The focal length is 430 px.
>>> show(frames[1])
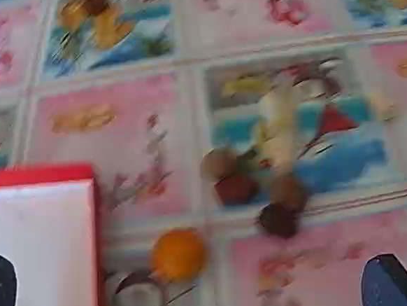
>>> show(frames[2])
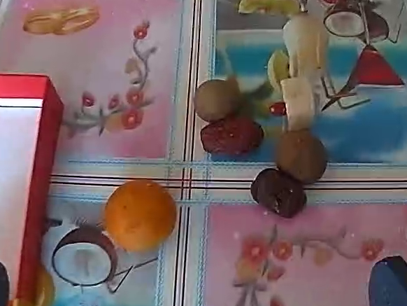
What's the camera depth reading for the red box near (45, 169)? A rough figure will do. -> 0.21 m
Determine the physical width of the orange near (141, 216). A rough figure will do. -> 0.03 m
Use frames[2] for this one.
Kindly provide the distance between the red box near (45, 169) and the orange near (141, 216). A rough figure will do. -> 0.06 m
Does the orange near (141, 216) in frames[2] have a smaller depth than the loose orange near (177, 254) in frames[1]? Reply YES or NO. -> YES
